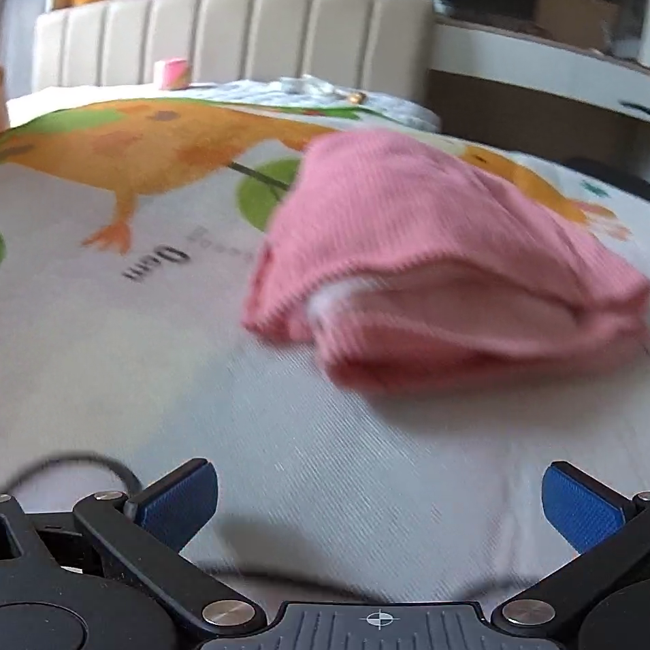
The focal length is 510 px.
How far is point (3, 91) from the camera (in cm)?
37.5
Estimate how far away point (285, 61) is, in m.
1.33
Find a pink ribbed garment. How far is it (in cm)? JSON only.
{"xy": [419, 271], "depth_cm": 21.3}
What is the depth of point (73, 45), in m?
1.31
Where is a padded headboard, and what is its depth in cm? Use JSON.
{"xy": [351, 38], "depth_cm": 129.3}
